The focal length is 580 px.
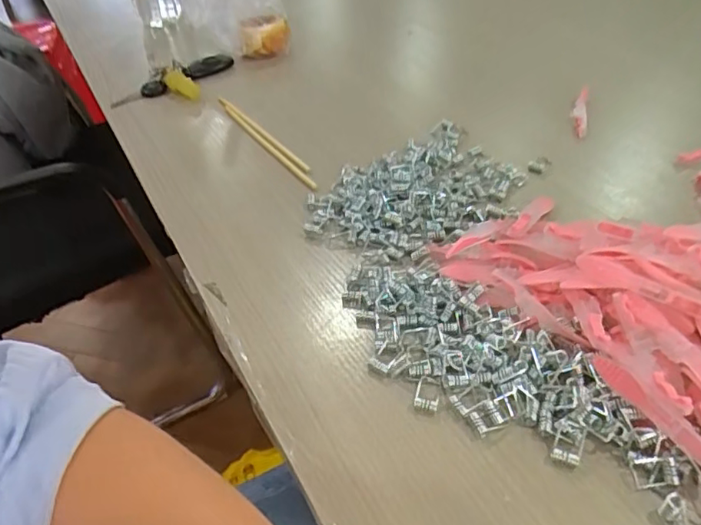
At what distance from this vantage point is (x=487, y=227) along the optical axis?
42.1cm

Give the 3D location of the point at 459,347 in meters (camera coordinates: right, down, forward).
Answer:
(0.067, 0.052, 0.359)

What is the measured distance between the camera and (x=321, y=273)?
1.383 feet

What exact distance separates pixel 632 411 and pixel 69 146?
105.9cm

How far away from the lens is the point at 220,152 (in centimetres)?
57.2

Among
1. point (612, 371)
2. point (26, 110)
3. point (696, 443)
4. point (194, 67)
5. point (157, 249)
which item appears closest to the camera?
point (696, 443)

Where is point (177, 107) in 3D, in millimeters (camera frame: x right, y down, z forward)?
(-190, -170, 640)

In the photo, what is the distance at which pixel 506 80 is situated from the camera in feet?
4.621

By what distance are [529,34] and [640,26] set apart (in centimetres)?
34.2

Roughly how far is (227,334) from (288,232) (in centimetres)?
10.8

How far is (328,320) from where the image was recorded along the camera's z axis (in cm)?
39.2

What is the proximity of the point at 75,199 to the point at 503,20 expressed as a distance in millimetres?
931

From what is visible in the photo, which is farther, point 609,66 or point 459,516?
point 609,66

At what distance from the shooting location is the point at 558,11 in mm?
1305

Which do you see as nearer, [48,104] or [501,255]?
[501,255]

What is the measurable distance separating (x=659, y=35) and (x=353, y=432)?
5.149 ft

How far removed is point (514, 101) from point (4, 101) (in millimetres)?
1129

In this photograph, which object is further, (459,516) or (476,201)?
(476,201)

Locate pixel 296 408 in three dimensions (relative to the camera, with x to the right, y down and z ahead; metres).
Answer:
(-0.032, 0.088, 0.350)

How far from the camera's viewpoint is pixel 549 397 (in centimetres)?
32.8

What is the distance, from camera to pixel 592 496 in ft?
0.970

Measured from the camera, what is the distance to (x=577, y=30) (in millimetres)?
1370

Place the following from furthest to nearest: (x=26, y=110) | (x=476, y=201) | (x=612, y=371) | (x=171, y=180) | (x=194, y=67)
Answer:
(x=26, y=110) > (x=194, y=67) > (x=171, y=180) > (x=476, y=201) > (x=612, y=371)
